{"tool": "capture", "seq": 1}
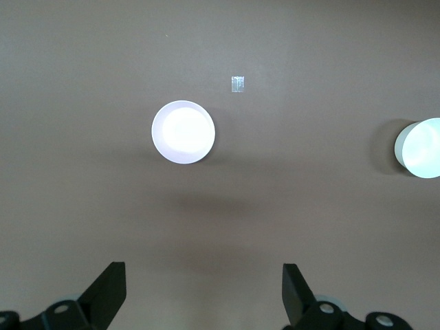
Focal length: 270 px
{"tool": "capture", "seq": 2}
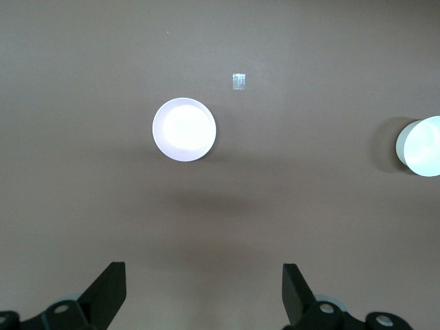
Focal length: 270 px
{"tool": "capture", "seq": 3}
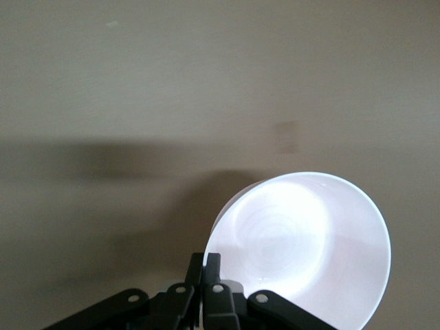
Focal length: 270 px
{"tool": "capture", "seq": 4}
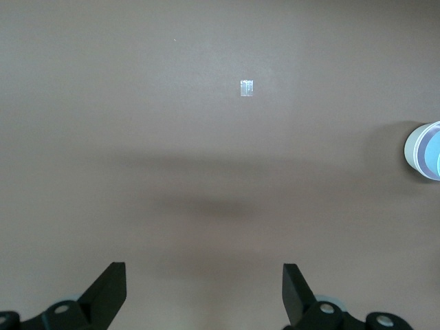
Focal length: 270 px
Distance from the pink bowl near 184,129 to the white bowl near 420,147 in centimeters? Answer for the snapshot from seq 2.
47.2 centimetres
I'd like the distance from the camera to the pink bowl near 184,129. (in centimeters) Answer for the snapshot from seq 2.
53.4 centimetres
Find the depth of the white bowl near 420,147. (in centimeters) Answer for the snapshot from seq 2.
52.6 centimetres
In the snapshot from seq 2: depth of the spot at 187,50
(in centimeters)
50.5 centimetres
